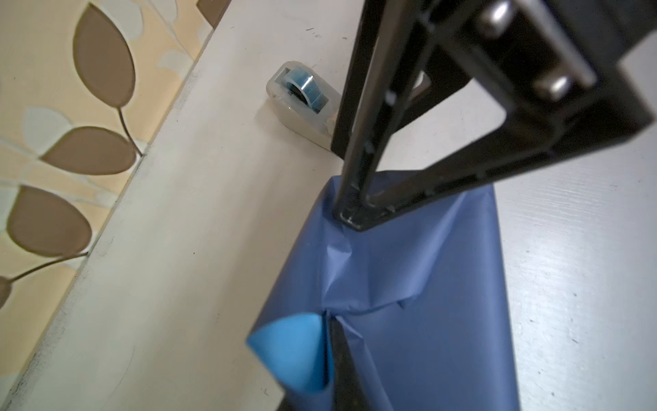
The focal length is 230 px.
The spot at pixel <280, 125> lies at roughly 0.32 m from the camera.
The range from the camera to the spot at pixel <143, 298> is 0.28 m.
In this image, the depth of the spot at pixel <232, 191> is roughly 0.30 m.
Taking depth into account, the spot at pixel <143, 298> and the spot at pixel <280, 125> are 0.27 m apart.
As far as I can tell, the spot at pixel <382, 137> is 0.06 m from the camera.
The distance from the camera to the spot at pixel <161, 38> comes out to 0.38 m.
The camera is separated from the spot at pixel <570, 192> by 0.21 m.
